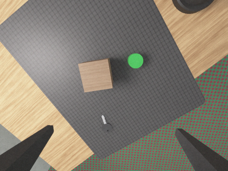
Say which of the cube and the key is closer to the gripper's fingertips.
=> the cube
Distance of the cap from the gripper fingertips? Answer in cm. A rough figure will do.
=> 21 centimetres
